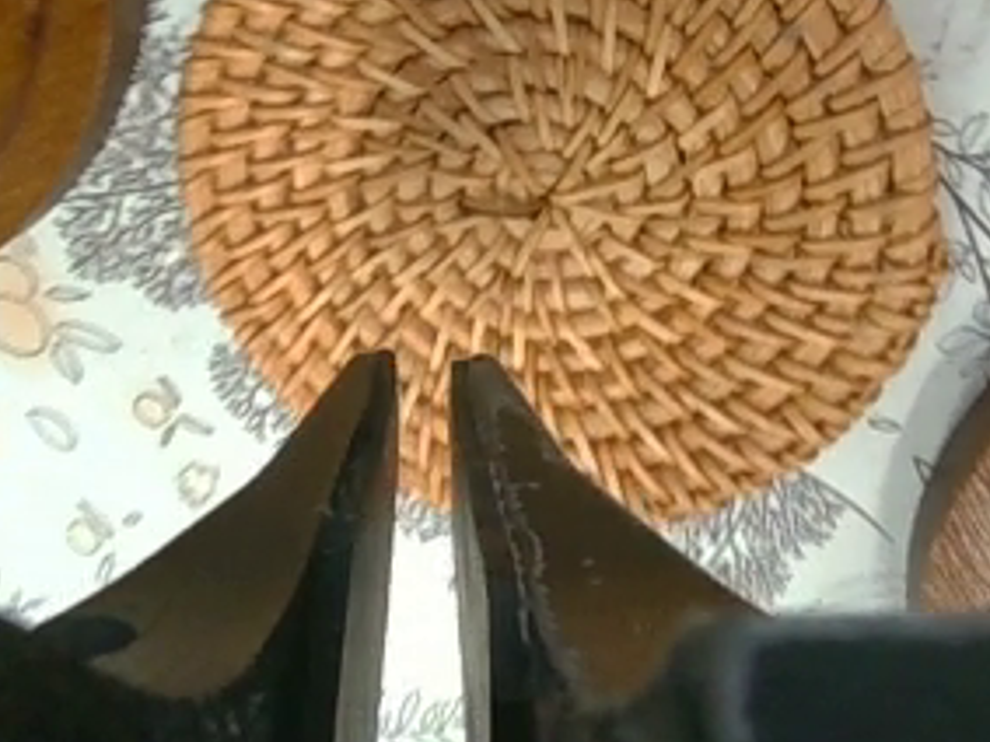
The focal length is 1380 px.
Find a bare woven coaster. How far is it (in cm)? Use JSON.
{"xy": [550, 96], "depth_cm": 17.1}
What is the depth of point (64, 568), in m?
0.223
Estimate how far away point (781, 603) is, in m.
0.195
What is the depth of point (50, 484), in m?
0.217
